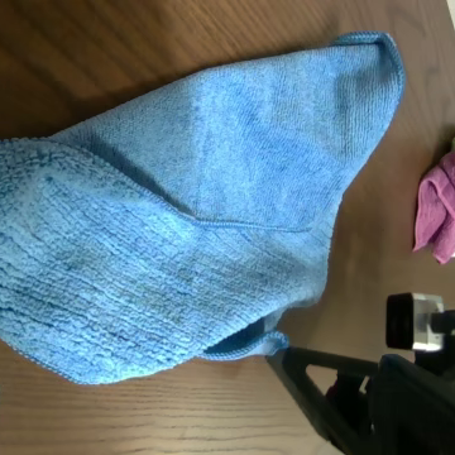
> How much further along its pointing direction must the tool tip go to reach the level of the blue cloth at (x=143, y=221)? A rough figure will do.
around 11 centimetres
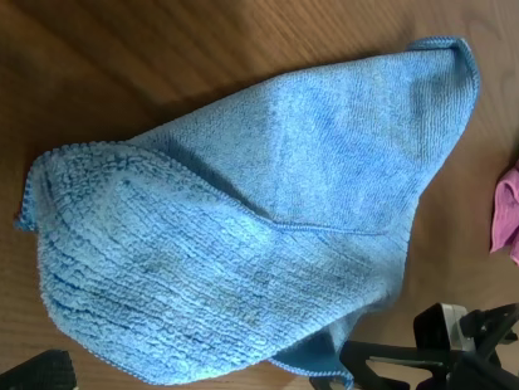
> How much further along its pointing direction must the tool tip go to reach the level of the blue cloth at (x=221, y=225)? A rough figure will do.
around 11 centimetres
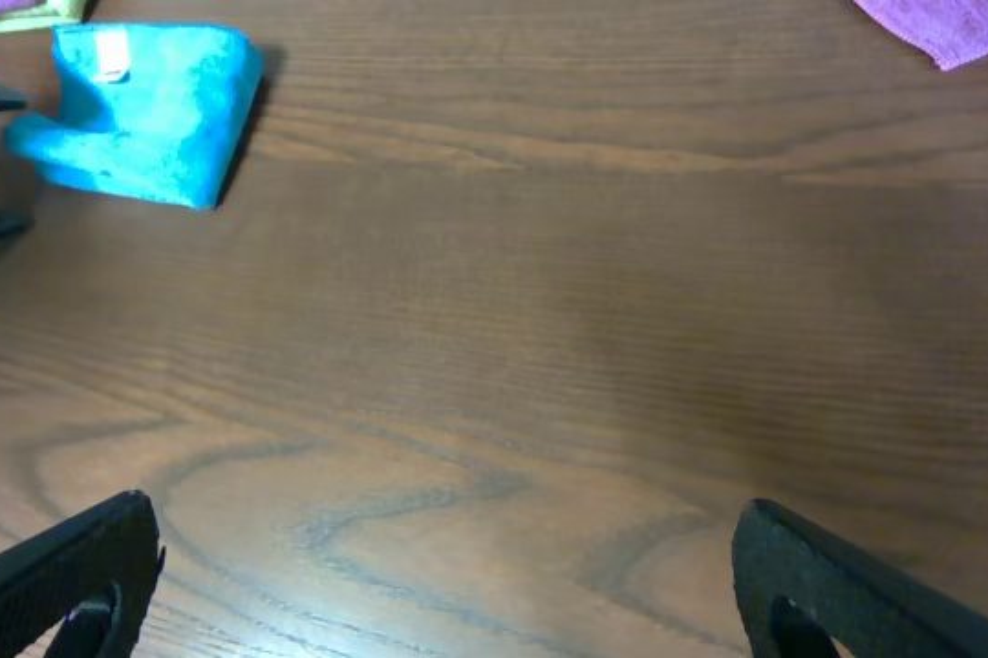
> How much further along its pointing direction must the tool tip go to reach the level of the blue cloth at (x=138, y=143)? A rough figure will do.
around 31 centimetres
